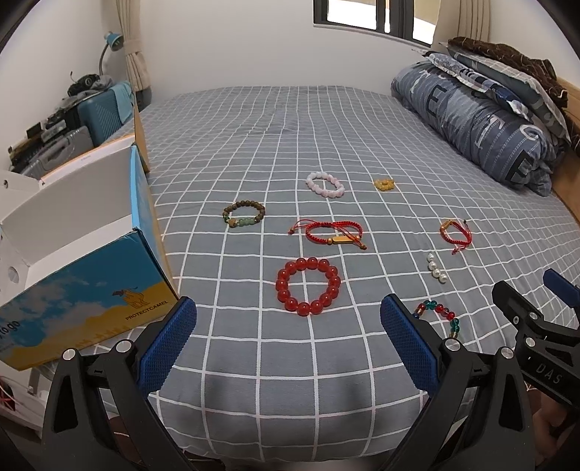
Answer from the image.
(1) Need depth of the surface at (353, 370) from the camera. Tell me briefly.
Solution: The surface at (353, 370) sits about 17.3 cm away.
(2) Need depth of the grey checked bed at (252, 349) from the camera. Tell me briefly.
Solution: The grey checked bed at (252, 349) sits about 19.1 cm away.
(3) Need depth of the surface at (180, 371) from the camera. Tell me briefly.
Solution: The surface at (180, 371) sits about 16.7 cm away.
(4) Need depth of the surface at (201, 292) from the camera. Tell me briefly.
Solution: The surface at (201, 292) sits about 23.9 cm away.
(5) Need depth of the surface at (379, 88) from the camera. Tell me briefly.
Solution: The surface at (379, 88) sits about 103.5 cm away.
